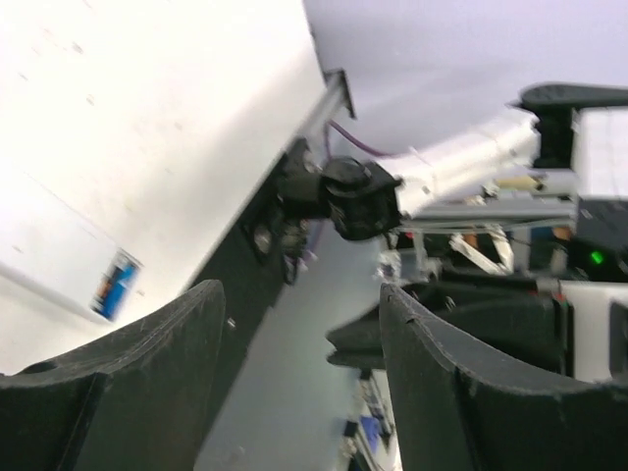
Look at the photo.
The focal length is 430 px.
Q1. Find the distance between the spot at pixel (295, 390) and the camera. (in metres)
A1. 0.597 metres

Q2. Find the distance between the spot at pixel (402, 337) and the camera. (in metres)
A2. 0.106 metres

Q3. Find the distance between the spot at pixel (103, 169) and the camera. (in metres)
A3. 0.312 metres

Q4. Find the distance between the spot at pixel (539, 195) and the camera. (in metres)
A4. 0.782 metres

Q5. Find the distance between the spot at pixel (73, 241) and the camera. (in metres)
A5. 0.273 metres

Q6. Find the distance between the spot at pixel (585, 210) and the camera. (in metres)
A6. 0.343 metres

